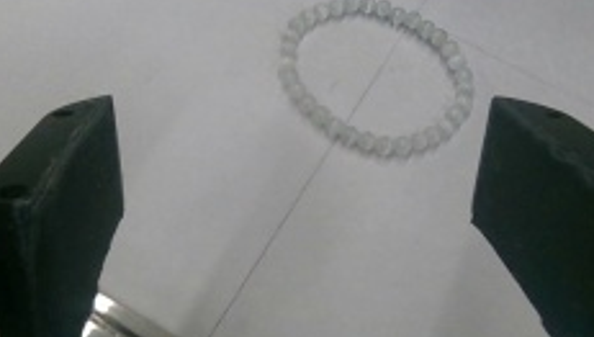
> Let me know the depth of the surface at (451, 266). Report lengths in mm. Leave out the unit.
165
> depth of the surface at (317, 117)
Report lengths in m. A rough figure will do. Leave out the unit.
0.18
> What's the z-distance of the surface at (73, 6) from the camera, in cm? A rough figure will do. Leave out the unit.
19
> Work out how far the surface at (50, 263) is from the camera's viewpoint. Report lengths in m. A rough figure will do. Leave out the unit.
0.08
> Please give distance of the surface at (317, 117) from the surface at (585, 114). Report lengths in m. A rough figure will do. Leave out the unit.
0.09
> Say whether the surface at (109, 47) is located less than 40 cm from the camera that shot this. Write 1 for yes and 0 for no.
1
